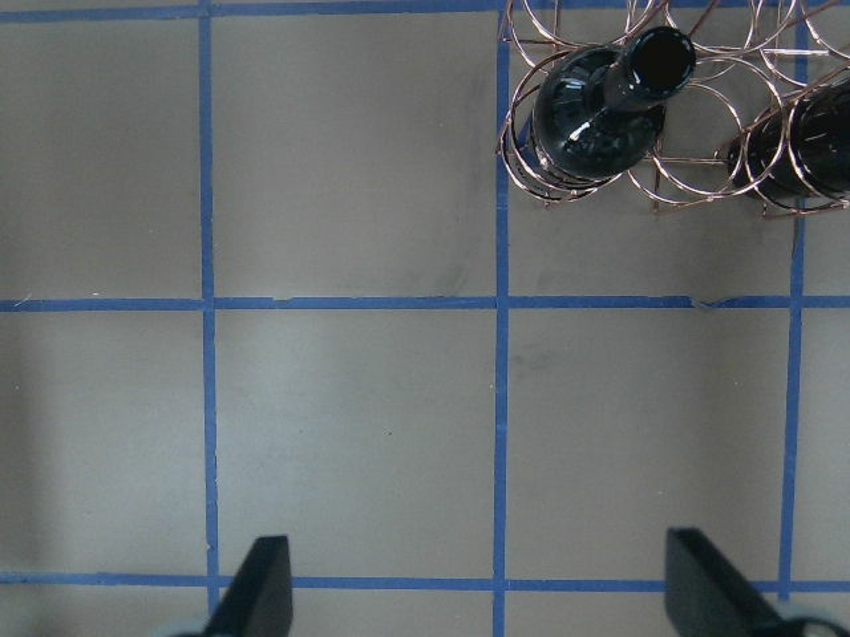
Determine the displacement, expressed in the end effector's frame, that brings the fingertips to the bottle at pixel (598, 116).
right by 7.3 cm, up by 14.6 cm, forward by 16.2 cm

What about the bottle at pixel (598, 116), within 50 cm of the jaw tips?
yes

